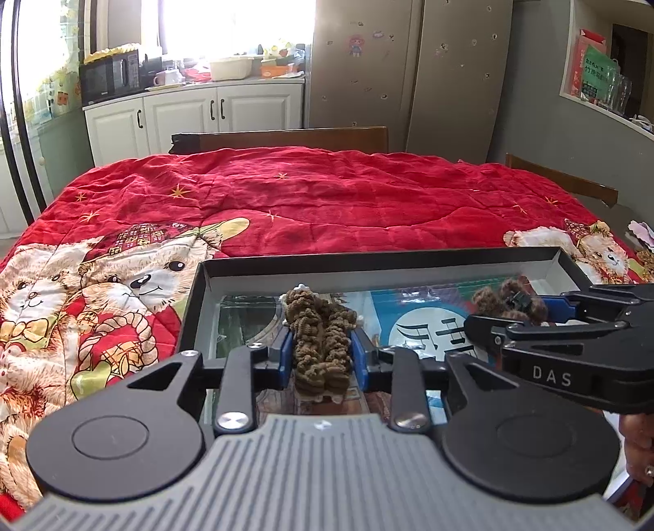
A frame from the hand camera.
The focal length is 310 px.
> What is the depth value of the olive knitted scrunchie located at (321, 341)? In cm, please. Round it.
14 centimetres.
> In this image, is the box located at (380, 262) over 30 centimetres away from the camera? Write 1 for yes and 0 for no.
0
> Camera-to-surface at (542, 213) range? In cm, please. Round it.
38 centimetres.
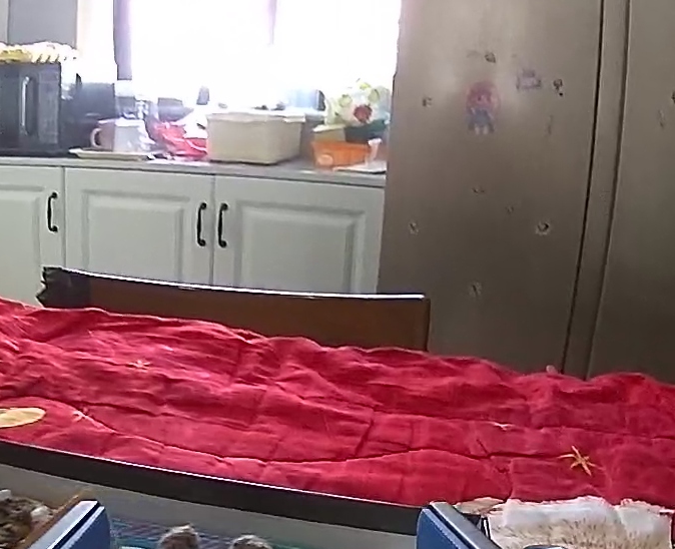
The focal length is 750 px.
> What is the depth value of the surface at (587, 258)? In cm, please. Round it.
141 centimetres.
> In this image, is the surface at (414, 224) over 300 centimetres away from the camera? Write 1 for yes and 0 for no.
0
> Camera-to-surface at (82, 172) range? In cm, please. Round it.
196 centimetres.
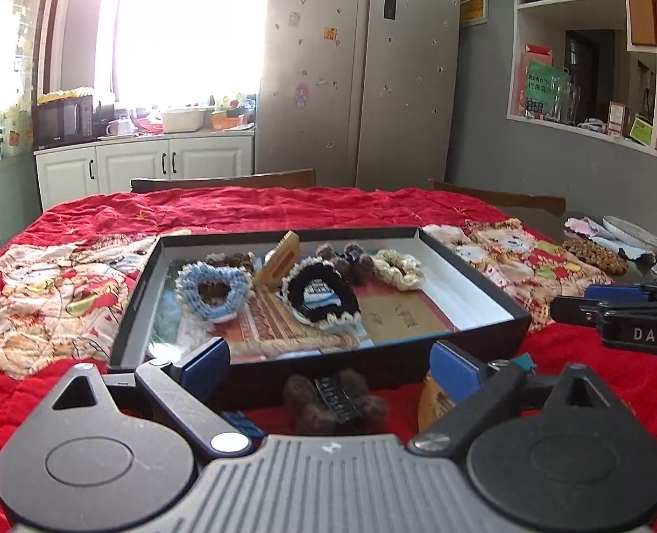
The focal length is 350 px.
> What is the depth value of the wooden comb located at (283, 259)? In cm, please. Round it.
33 centimetres.
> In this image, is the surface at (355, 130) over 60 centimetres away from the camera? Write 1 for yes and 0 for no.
1
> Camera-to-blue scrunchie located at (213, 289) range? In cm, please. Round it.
31 centimetres.
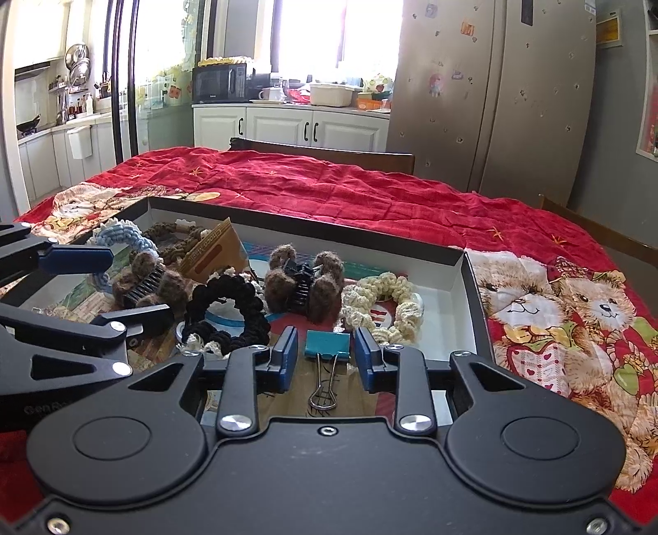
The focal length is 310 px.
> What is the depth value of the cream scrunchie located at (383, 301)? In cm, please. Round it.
22 centimetres.
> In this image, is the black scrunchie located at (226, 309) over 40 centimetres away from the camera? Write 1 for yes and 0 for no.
0
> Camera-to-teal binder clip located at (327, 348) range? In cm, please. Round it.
17 centimetres.
